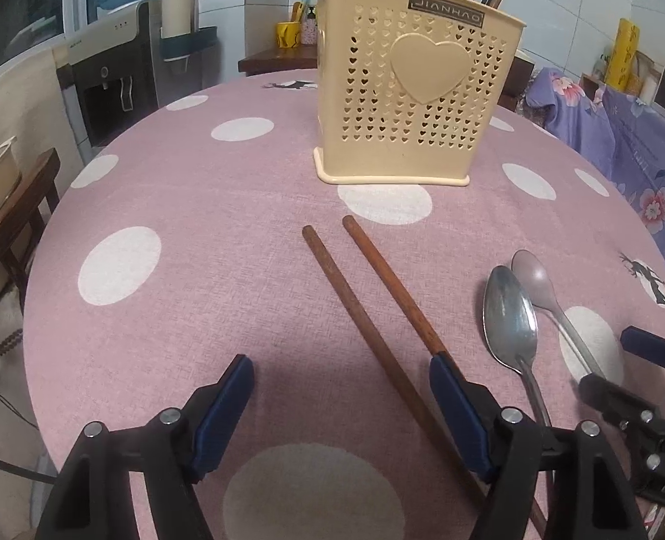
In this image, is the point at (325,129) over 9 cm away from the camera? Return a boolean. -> True
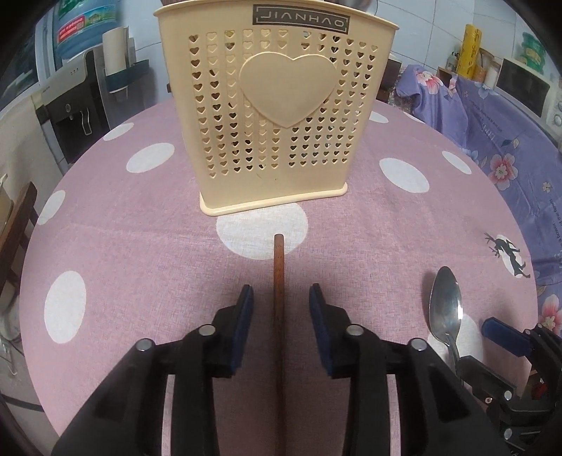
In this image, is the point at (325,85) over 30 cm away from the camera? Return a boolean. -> False
